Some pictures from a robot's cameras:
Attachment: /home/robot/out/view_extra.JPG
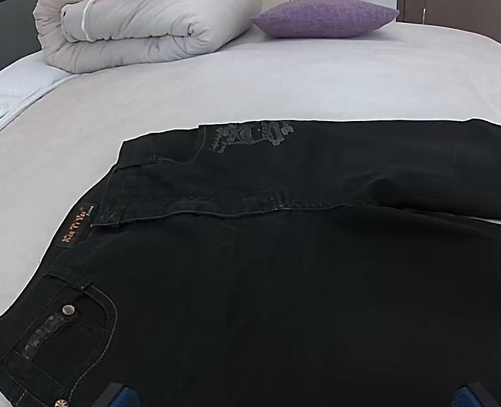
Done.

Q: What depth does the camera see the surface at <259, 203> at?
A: roughly 0.340 m
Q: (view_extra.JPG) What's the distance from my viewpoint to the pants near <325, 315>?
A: roughly 0.229 m
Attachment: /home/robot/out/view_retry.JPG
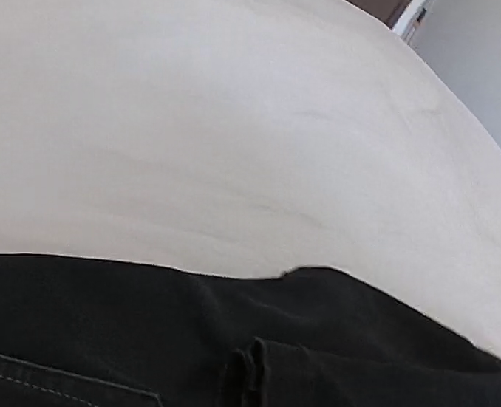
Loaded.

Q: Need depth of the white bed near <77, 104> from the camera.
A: roughly 0.311 m
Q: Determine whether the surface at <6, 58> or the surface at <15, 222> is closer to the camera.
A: the surface at <15, 222>
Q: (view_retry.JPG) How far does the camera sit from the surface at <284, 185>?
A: roughly 0.345 m
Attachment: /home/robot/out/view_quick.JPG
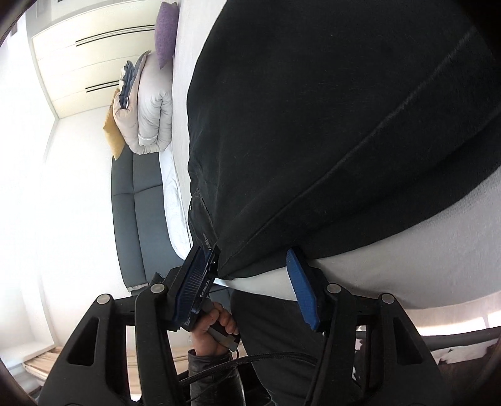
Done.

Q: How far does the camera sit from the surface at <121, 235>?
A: roughly 1.407 m
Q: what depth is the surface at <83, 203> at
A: roughly 1.505 m
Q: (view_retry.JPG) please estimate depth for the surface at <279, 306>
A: roughly 0.218 m
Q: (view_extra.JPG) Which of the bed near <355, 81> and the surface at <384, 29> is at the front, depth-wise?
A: the bed near <355, 81>
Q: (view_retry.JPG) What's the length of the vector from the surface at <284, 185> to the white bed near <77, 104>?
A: roughly 0.165 m
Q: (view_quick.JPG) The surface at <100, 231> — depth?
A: roughly 1.446 m
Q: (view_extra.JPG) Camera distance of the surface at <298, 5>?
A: roughly 1.051 m
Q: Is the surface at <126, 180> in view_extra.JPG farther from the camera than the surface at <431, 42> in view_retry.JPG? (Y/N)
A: N
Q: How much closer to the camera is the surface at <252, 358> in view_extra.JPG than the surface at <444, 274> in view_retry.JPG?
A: 0.152 m
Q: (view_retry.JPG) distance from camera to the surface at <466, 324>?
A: roughly 0.328 m
